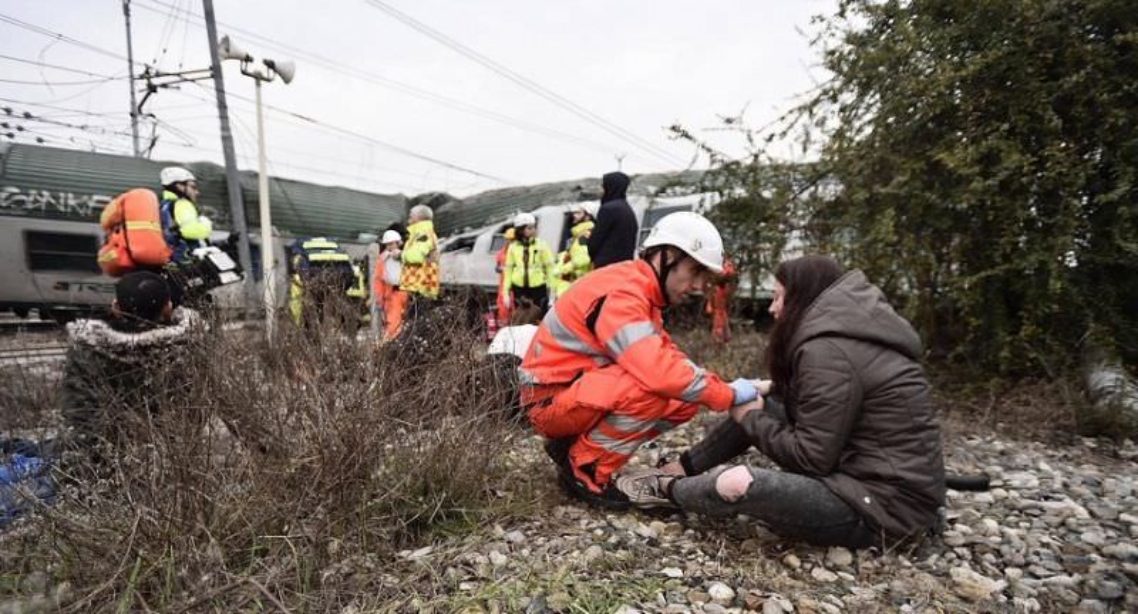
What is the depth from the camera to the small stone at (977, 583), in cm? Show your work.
Edge pixels: (948, 571), (1000, 592)
Real span across the line of sight ≈ 18.4 cm
Span in the image = √((1000 - 948)² + (592 - 571)²) = 56 px
Focal length ≈ 610 px
Depth = focal length · real span / span in the image = 610 · 18.4 / 56 = 200.4 cm
